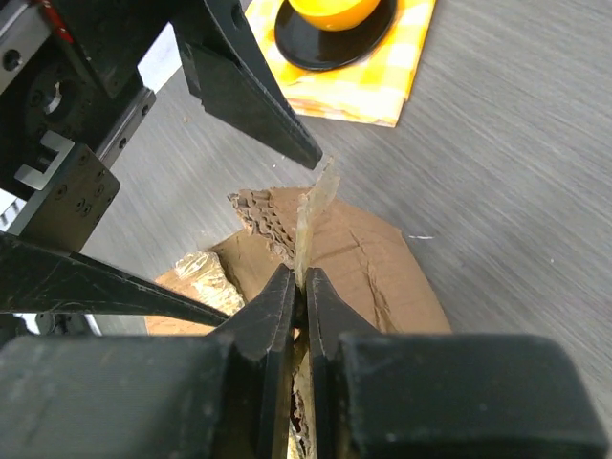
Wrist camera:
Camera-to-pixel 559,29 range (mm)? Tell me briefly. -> Depth: 364 mm.
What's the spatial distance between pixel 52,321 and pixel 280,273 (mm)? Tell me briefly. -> That's roughly 503 mm.
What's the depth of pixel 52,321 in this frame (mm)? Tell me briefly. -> The camera is 492 mm from pixel 52,321.
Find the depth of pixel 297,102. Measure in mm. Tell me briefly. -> Somewhere near 442 mm.
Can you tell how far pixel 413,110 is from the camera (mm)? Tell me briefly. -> It's about 400 mm away.
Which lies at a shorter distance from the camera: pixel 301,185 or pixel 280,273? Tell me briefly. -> Closer: pixel 280,273
